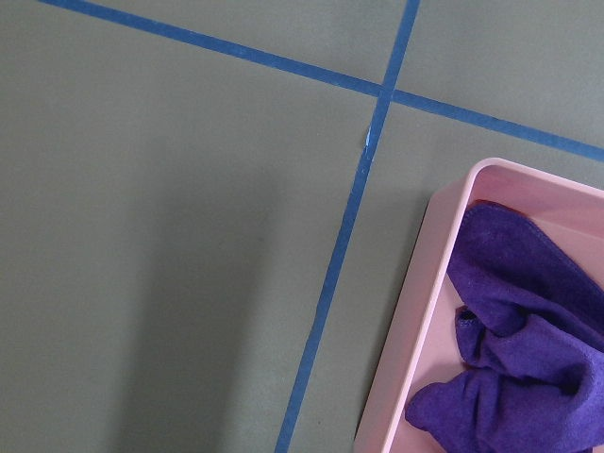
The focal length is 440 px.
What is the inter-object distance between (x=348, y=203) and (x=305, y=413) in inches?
6.84

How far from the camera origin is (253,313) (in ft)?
1.154

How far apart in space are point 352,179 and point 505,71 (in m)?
0.148

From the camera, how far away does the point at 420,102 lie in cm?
34.6

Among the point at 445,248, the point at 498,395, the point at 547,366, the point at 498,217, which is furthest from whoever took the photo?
the point at 498,217

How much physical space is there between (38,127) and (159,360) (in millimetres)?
210

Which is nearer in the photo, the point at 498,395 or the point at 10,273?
the point at 498,395

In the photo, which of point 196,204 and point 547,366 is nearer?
point 547,366

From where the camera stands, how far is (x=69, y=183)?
0.350 m

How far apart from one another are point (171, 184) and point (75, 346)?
0.502 feet

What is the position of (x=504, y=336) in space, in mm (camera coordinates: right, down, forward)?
(147, 81, 318)

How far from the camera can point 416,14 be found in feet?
1.131

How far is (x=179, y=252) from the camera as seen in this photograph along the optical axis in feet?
1.151

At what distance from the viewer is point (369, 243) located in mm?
350

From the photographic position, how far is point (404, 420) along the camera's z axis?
1.145ft

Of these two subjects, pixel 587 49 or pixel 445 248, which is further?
pixel 587 49

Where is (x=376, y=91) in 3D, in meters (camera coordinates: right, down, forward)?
(0.058, -0.106, 0.347)

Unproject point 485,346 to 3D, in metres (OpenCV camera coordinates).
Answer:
(0.136, 0.091, 0.325)

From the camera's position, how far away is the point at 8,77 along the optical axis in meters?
0.348

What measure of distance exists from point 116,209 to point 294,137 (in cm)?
15.4

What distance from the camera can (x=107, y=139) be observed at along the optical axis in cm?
34.9

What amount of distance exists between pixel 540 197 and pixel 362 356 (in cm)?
17.7

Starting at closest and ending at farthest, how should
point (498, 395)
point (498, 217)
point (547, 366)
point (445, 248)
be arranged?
point (445, 248) < point (547, 366) < point (498, 395) < point (498, 217)
